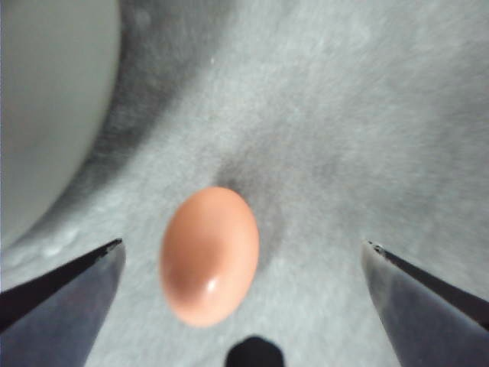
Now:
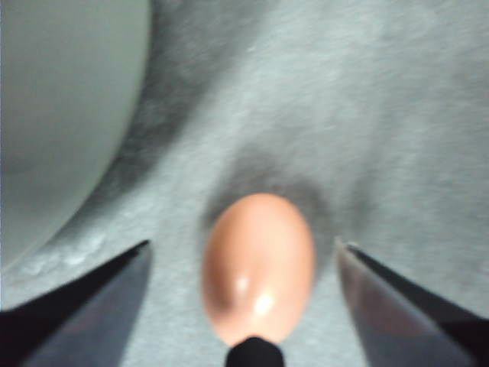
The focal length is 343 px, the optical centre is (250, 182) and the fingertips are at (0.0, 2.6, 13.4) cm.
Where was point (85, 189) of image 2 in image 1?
[59, 184]
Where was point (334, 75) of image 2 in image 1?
[283, 84]
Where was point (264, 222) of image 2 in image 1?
[215, 211]
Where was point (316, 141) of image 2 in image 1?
[267, 142]
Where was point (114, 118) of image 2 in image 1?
[85, 122]
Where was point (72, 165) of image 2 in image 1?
[44, 165]
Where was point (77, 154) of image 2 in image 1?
[51, 152]
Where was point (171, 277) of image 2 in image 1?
[138, 266]
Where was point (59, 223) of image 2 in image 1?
[36, 215]
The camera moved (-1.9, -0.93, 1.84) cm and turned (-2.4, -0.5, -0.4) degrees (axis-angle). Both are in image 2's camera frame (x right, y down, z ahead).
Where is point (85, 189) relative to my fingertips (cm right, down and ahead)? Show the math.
In image 1: (59, 184)
Lens distortion: small
Without the rotation = (59, 184) rotated by (2.4, 0.5, 0.4) degrees = (63, 168)
Shift in x = 63 - 85 = -22 px
Pixels from centre = 63 - 250 = -187 px
Depth = (focal length * move right - pixels from centre * move ahead) / shift = (343 * (-1.9) - (-187) * 1.84) / (-22) = (-651.7 - (-344.08)) / (-22) = -307.62 / (-22) = 14.0 cm
Right of the camera = (x - centre x) * depth / focal length = (85 - 250) * 14.0 / 343 = -6.7 cm
Down from the camera = (y - centre y) * depth / focal length = (189 - 182) * 14.0 / 343 = 0.3 cm
Offset = (right, down, depth) - fingertips = (-6.7, 0.3, 14.0) - (0.0, 2.6, 13.4) = (-6.7, -2.3, 0.6) cm
If I closed now, would that point be between the fingertips? no
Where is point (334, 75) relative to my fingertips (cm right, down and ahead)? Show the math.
In image 1: (283, 84)
Lens distortion: small
Without the rotation = (283, 84) rotated by (2.4, 0.5, 0.4) degrees = (287, 68)
Shift in x = 287 - 334 = -47 px
Pixels from centre = 287 - 250 = 37 px
Depth = (focal length * move right - pixels from centre * move ahead) / shift = (343 * (-1.9) - 37 * 1.84) / (-47) = (-651.7 - 68.08) / (-47) = -719.78 / (-47) = 15.3 cm
Right of the camera = (x - centre x) * depth / focal length = (334 - 250) * 15.3 / 343 = 3.7 cm
Down from the camera = (y - centre y) * depth / focal length = (75 - 182) * 15.3 / 343 = -4.8 cm
Offset = (right, down, depth) - fingertips = (3.7, -4.8, 15.3) - (0.0, 2.6, 13.4) = (3.7, -7.4, 1.9) cm
If I closed now, would that point be between the fingertips? no
